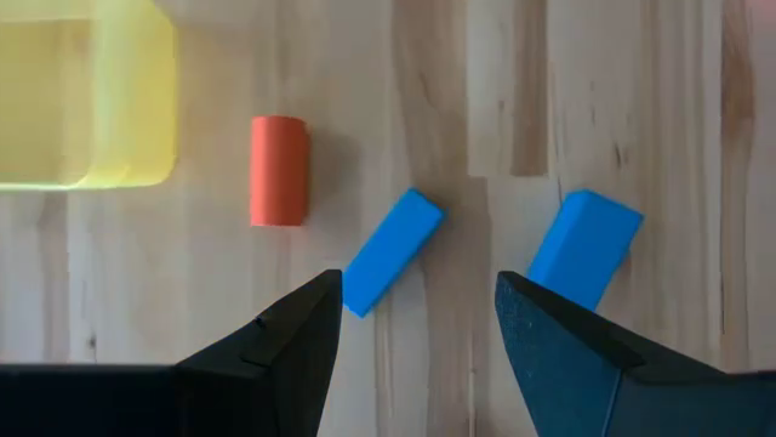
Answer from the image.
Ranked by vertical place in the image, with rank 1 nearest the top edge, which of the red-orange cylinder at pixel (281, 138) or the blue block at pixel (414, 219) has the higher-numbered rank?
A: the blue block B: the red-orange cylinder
A
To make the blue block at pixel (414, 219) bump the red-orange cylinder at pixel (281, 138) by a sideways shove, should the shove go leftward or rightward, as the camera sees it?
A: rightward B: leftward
B
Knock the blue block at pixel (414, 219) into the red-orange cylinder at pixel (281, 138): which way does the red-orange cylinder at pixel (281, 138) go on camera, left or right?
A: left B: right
A
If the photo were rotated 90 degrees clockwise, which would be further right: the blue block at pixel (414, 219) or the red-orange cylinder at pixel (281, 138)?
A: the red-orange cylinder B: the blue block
A
